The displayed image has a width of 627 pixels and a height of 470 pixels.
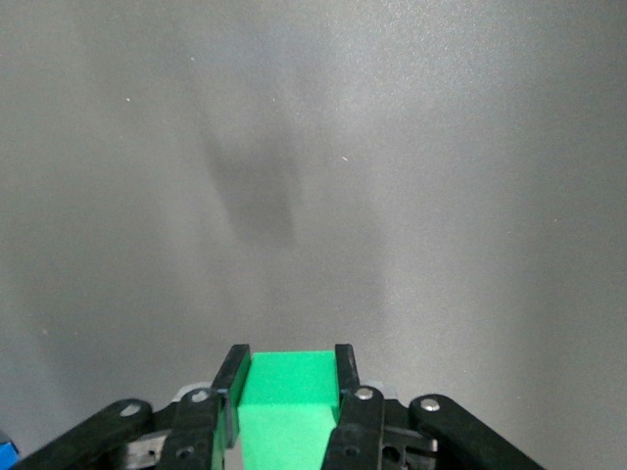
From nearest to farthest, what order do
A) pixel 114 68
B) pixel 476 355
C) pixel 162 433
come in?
1. pixel 162 433
2. pixel 114 68
3. pixel 476 355

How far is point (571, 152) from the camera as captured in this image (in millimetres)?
218

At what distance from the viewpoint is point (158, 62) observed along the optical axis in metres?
0.221

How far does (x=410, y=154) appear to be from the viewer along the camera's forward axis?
0.740 feet

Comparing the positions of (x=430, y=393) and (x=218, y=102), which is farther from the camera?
(x=430, y=393)

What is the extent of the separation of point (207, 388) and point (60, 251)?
20.3 centimetres

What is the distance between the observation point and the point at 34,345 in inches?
11.29

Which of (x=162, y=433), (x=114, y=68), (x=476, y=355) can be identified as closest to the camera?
(x=162, y=433)

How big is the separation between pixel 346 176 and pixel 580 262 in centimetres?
15.8

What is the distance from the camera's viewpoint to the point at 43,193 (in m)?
0.250

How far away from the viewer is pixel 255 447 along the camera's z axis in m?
0.134

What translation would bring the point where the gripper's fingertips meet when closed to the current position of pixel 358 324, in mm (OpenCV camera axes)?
(39, -3, 98)

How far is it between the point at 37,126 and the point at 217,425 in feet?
0.767

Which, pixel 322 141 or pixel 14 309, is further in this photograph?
pixel 14 309

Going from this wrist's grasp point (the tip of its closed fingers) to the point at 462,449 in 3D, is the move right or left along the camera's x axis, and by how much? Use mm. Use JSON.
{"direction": "right", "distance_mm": 46}

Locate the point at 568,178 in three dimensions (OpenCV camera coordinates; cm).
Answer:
(14.9, -3.6, 22.3)

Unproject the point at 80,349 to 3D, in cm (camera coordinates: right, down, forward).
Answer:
(-17.8, 8.3, 28.5)

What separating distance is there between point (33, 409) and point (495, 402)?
0.361 metres

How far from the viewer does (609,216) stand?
228 millimetres

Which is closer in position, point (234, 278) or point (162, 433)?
point (162, 433)

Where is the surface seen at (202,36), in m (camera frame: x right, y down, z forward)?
(-0.065, -0.116, 0.215)

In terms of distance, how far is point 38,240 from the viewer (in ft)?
0.854

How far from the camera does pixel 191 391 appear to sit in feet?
0.392

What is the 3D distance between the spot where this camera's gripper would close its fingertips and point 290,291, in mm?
98

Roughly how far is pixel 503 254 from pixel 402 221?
6.8 cm

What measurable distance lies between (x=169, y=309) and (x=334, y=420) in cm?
17.9

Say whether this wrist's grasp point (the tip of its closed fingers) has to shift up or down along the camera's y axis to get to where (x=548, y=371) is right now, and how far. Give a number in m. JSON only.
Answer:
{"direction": "down", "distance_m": 0.030}
